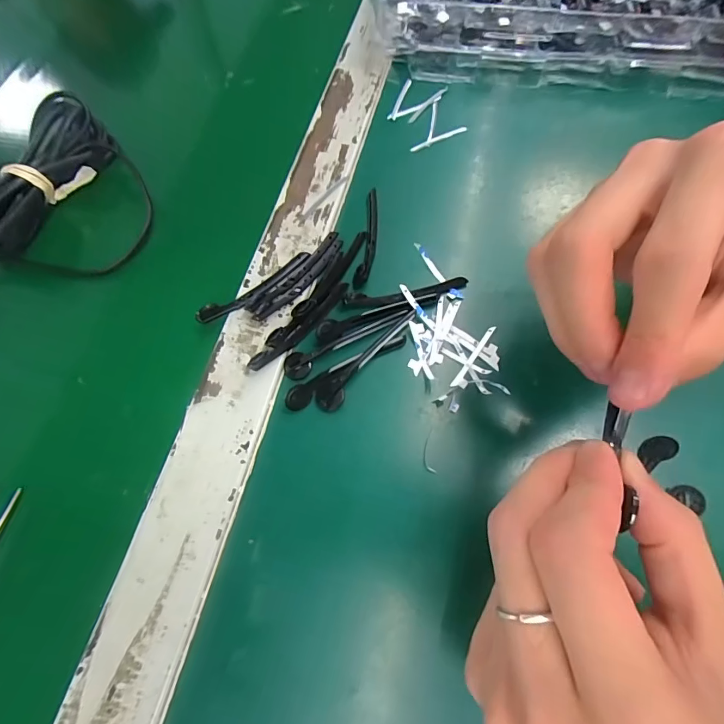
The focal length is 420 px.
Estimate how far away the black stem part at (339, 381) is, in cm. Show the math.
Edges: (315, 396), (415, 314)
Actual span ≈ 6.8 cm
Apparent span = √((415 − 315)² + (396 − 314)²) = 129 px
Distance from the camera = focal length × actual span / apparent span = 420 × 6.8 / 129 = 22.1 cm
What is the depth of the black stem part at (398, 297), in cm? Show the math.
Edges: (341, 305), (467, 284)
Actual span ≈ 7.3 cm
Apparent span = √((467 − 341)² + (305 − 284)²) = 128 px
Distance from the camera = focal length × actual span / apparent span = 420 × 7.3 / 128 = 24.0 cm
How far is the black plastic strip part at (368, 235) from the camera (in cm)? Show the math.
Edges: (375, 189), (357, 290)
Actual span ≈ 6.2 cm
Apparent span = √((375 − 357)² + (290 − 189)²) = 103 px
Distance from the camera = focal length × actual span / apparent span = 420 × 6.2 / 103 = 25.3 cm
